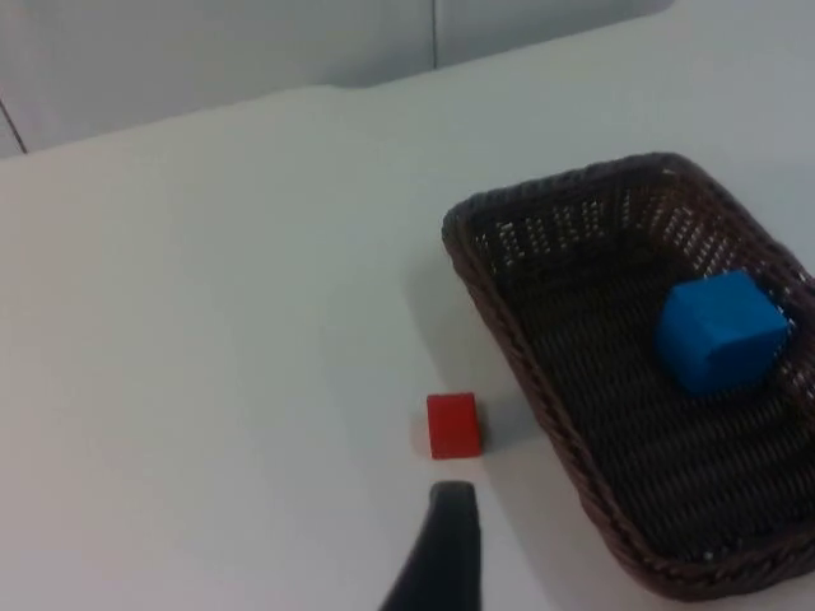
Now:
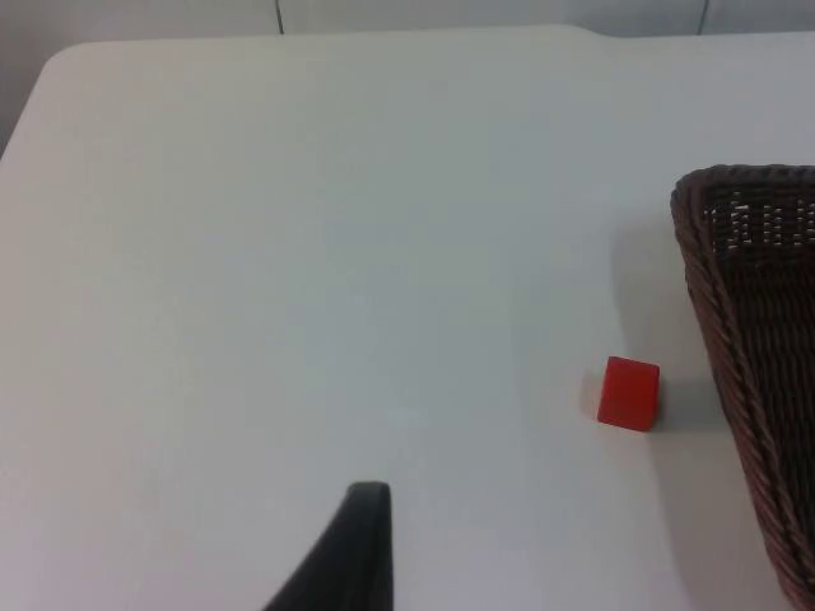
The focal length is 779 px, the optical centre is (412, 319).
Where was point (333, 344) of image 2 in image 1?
[152, 461]
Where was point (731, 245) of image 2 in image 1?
[508, 261]
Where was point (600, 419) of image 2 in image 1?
[434, 456]
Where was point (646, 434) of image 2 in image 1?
[478, 459]
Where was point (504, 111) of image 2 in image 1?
[274, 180]
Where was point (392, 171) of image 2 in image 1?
[175, 265]
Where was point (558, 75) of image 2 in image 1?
[316, 135]
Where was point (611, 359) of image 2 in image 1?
[430, 397]
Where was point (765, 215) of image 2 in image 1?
[529, 228]
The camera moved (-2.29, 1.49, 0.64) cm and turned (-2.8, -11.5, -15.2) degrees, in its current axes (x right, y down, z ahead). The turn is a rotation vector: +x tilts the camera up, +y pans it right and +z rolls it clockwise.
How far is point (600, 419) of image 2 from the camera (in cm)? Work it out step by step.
In image 1: (434, 456)
Lens distortion: small
Corrected for the turn = (434, 456) rotated by (2.8, 11.5, 15.2) degrees = (558, 442)
Shift in x = 558 - 600 = -42 px
Pixels from centre = 558 - 412 = 146 px
Depth = (focal length × move right - pixels from centre × move ahead) / shift = (779 × (-2.29) - 146 × 0.64) / (-42) = (-1783.91 - 93.44) / (-42) = -1877.35 / (-42) = 44.7 cm
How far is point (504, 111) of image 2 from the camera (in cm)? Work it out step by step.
In image 1: (274, 180)
Lens distortion: small
Corrected for the turn = (274, 180) rotated by (2.8, 11.5, 15.2) degrees = (476, 131)
Shift in x = 476 - 504 = -28 px
Pixels from centre = 476 - 412 = 64 px
Depth = (focal length × move right - pixels from centre × move ahead) / shift = (779 × (-2.29) - 64 × 0.64) / (-28) = (-1783.91 - 40.96) / (-28) = -1824.87 / (-28) = 65.2 cm
